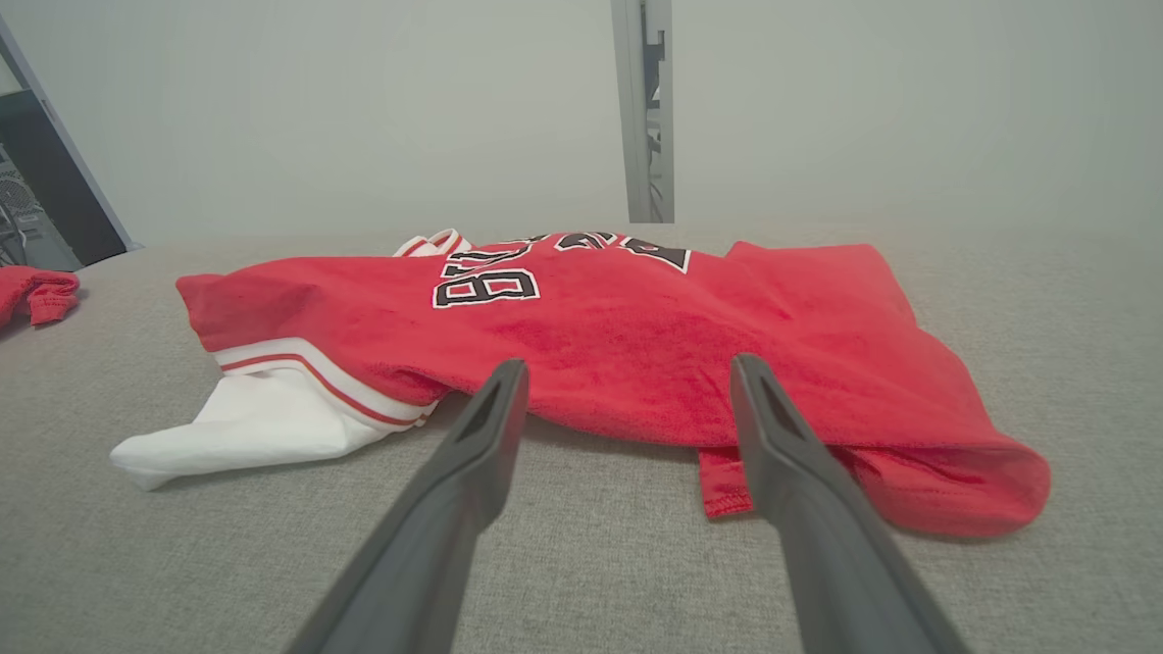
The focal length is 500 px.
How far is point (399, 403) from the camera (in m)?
0.222
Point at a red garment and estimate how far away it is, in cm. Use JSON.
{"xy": [628, 315], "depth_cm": 22.4}
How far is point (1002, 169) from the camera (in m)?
0.628
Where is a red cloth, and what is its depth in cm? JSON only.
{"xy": [53, 285], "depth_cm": 38.7}
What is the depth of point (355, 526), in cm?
19.6
